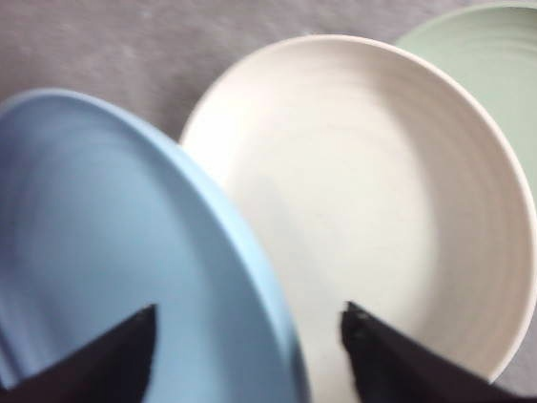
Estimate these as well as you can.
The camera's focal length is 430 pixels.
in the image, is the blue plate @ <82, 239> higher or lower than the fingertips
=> higher
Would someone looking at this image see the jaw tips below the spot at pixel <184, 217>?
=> yes
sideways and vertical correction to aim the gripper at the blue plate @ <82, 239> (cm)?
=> 7.4 centimetres left and 0.1 centimetres up
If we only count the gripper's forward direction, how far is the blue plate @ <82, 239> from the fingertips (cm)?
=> 6.2 centimetres
